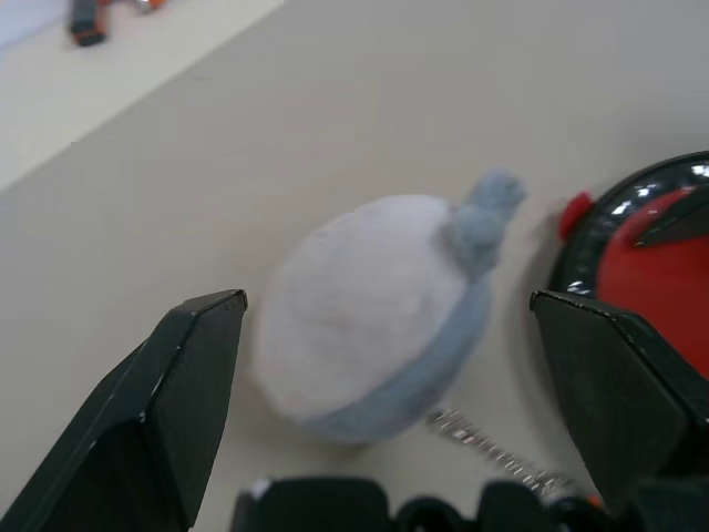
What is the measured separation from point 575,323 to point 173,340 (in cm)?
7.6

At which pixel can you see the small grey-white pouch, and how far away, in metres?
(366, 298), 0.125 metres

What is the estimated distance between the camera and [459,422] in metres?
0.168

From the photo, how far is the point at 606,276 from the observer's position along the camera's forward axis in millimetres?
179

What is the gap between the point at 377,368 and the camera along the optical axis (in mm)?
121

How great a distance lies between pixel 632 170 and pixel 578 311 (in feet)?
0.574

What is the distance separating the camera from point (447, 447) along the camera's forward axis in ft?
0.539

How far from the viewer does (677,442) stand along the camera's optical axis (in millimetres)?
60

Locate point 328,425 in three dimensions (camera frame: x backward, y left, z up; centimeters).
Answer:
(-12.8, 0.8, -4.7)

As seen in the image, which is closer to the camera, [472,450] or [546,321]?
[546,321]

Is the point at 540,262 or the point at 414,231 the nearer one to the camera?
the point at 414,231

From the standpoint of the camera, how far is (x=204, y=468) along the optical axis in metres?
0.074

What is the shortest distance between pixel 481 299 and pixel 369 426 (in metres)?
0.050

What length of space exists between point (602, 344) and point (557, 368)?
0.060 ft

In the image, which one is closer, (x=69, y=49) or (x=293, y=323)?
(x=293, y=323)

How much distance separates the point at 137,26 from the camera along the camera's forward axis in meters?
0.437

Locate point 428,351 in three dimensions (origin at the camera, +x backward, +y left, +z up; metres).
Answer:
(-0.119, -0.020, -0.023)

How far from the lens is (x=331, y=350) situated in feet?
0.421
